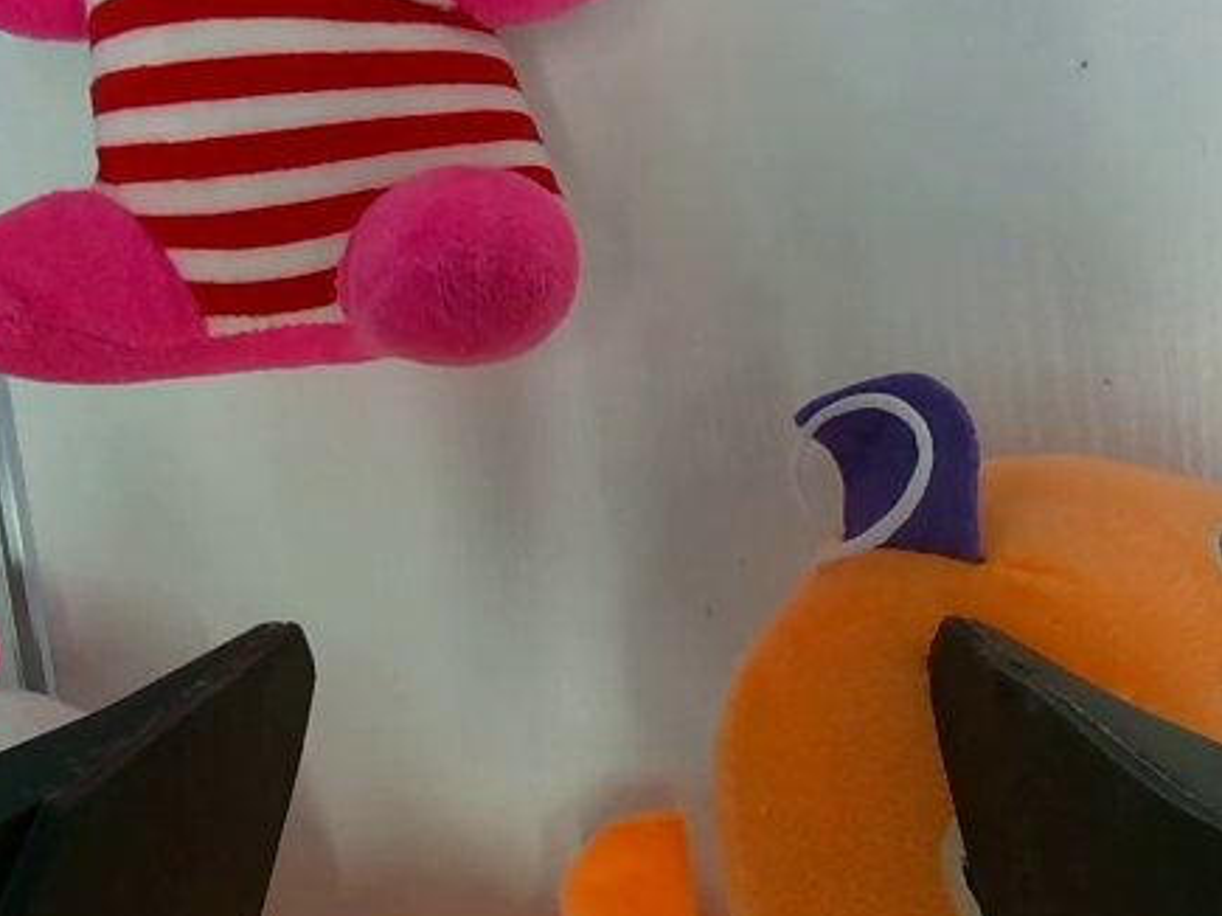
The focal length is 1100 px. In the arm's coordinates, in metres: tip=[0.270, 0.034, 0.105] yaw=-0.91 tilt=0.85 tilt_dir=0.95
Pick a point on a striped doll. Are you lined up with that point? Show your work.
Striped doll: at (324, 186)
Where the gripper would land, going straight down: (750, 572)
Offset right in the picture ≈ -0.062 m
Offset up in the picture ≈ 0.072 m
Picture right, in the arm's axes = (cos(yaw), sin(yaw)) = (cos(-0.91), sin(-0.91)) = (0.614, -0.790)
Picture up, in the arm's axes = (-sin(yaw), cos(yaw)) = (0.790, 0.614)
Move = offset right × picture right + offset up × picture up = -0.062 × (0.614, -0.790) + 0.072 × (0.790, 0.614) = (0.019, 0.093) m
Goal = tip + move = (0.270, 0.034) + (0.019, 0.093) = (0.289, 0.127) m
Distance to move = √(0.019² + 0.093²) = 0.095 m
Lined up (within 0.02 m)? 0.095 ≥ 0.02, so no
